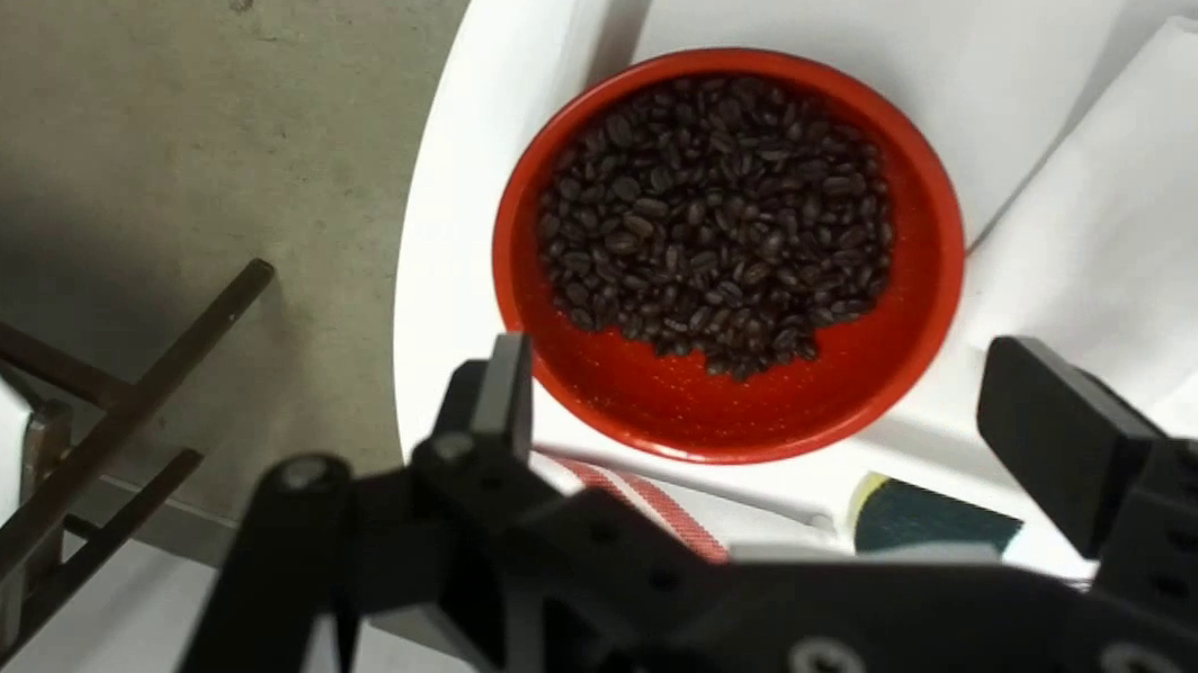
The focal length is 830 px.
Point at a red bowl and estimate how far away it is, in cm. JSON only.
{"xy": [715, 413], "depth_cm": 33.5}
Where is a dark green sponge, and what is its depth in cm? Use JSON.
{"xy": [935, 517], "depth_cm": 37.0}
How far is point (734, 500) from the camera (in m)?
0.391
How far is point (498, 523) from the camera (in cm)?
10.0
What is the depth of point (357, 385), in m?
1.394
